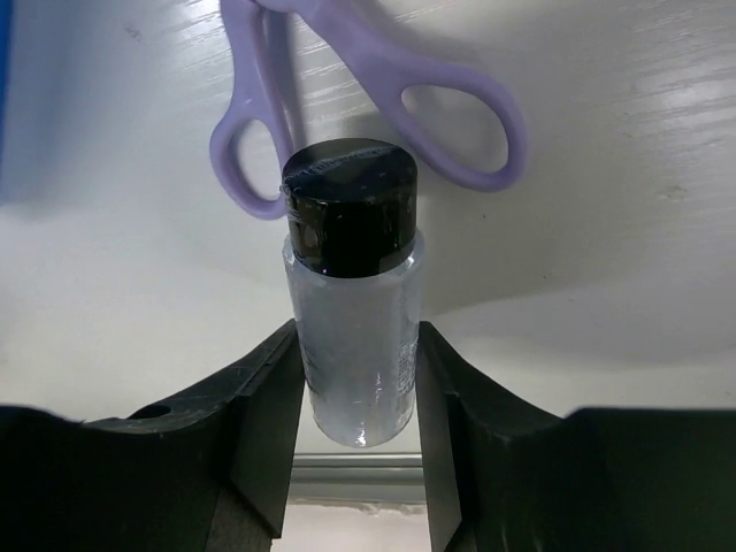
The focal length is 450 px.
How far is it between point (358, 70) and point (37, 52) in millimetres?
89

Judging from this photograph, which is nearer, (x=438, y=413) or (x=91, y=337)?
(x=438, y=413)

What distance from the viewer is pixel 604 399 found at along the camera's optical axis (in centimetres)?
16.5

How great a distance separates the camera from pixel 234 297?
0.166 metres

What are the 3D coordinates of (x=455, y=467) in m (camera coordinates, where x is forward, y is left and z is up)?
(0.063, -0.011, -0.027)

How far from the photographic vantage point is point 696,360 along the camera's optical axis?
14.5 centimetres

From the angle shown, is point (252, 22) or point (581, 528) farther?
point (252, 22)

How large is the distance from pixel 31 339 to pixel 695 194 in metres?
0.268

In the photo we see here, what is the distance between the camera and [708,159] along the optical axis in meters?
0.104

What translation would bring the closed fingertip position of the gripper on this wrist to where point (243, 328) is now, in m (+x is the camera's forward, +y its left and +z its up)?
(0.027, 0.047, -0.003)

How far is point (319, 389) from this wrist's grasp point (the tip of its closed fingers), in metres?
0.026

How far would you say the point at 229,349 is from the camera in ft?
0.616

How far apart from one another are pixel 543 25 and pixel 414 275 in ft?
0.197

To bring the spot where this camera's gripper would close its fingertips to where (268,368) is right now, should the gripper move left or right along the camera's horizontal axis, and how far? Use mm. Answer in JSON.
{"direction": "left", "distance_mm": 18}

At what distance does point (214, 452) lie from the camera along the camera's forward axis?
0.208 ft

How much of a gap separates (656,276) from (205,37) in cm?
13.5

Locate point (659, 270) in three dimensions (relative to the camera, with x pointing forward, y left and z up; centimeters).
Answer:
(12.5, -7.9, 0.1)

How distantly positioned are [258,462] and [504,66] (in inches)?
3.82

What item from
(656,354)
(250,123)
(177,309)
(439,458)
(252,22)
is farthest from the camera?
(177,309)

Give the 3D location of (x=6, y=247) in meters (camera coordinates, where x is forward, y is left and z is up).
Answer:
(0.172, 0.144, 0.010)

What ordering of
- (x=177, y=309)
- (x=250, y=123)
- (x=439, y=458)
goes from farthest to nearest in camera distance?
(x=177, y=309)
(x=250, y=123)
(x=439, y=458)

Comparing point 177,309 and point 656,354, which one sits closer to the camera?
point 656,354

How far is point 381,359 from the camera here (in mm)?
118

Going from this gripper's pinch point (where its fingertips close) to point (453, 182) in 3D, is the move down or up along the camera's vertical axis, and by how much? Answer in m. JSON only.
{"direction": "up", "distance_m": 0.042}

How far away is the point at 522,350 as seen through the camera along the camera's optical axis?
156 mm

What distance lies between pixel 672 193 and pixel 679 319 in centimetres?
4.5

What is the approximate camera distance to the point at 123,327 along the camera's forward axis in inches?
7.54
